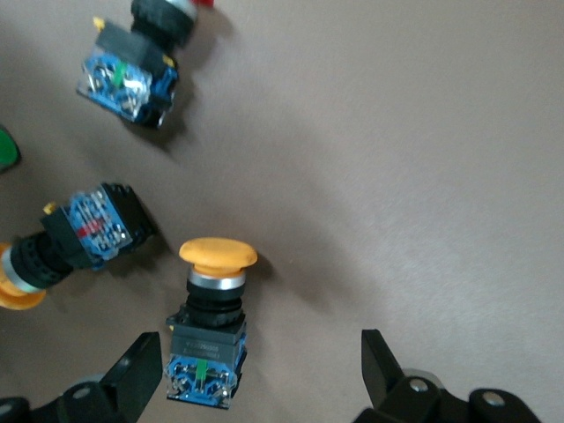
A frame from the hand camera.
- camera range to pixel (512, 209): 17.8 centimeters
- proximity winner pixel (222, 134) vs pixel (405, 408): pixel (405, 408)
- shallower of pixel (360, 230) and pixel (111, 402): pixel (111, 402)
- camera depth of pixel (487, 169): 17.8 centimeters
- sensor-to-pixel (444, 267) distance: 18.3 centimeters
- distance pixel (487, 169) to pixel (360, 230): 7.4 centimeters
